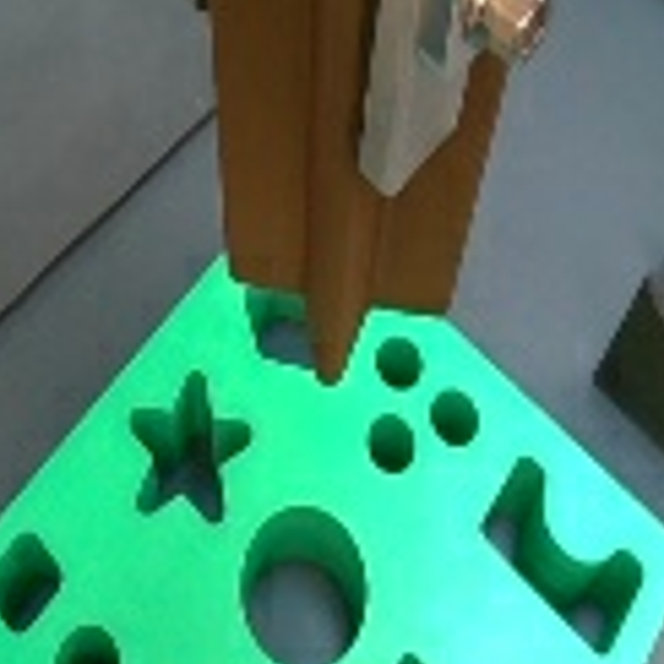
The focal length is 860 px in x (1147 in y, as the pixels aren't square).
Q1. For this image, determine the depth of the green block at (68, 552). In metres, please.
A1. The green block at (68, 552) sits about 0.360 m away.

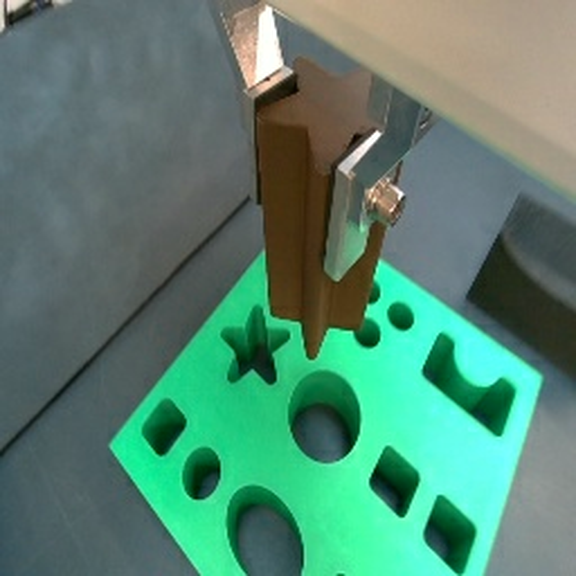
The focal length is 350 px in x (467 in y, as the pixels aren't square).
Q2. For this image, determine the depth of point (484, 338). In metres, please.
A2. Point (484, 338) sits about 0.279 m away.

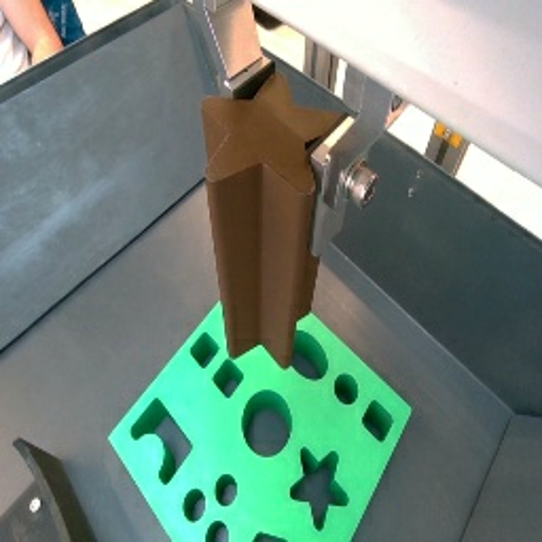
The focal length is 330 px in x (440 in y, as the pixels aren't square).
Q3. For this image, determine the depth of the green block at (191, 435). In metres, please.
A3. The green block at (191, 435) sits about 0.343 m away.

